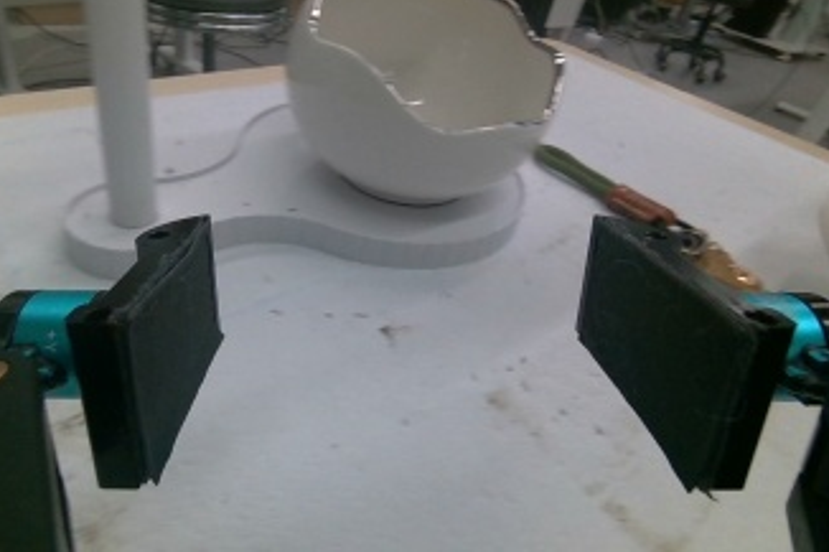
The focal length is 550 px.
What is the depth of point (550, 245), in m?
0.308
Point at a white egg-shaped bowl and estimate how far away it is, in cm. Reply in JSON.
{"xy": [423, 72], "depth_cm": 33.1}
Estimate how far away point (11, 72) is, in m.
1.588
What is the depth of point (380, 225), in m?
0.272
